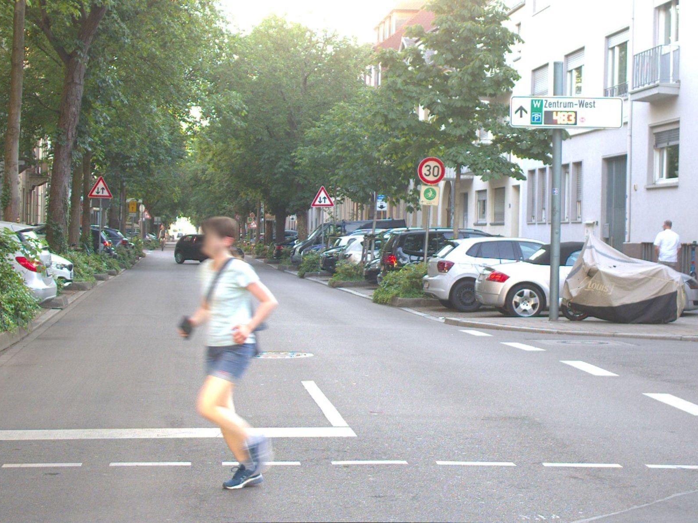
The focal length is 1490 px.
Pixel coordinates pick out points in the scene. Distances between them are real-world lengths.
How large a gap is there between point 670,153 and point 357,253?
43.0 feet

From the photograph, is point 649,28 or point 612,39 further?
point 612,39

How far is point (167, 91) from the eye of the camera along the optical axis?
44.8m

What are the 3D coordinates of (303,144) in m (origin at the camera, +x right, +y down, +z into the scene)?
(-1.99, -5.06, 65.09)

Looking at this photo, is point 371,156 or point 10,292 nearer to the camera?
point 10,292

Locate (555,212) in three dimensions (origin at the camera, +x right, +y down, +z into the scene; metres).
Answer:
(6.51, -1.52, 47.16)

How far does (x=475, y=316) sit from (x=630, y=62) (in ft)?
54.7

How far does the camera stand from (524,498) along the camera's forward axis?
840 cm

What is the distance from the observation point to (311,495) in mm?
8434

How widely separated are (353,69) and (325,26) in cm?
271

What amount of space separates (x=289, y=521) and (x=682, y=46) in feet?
96.3

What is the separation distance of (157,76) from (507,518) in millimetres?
36070

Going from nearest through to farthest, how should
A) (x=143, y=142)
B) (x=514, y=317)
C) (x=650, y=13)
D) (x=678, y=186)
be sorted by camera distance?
(x=514, y=317)
(x=678, y=186)
(x=650, y=13)
(x=143, y=142)

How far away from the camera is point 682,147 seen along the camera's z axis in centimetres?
3531

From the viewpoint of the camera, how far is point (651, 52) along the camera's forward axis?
37.0 metres

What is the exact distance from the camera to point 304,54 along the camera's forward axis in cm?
6451

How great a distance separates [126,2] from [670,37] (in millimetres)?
13272

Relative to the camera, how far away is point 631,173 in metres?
39.4

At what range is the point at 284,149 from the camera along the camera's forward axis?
64901mm

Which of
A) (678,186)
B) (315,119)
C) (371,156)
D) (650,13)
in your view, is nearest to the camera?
(678,186)

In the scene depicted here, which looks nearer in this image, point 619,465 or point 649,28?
point 619,465

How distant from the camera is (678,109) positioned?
34.8 metres

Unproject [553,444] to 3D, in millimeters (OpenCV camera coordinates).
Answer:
(1434, 1273, 10491)
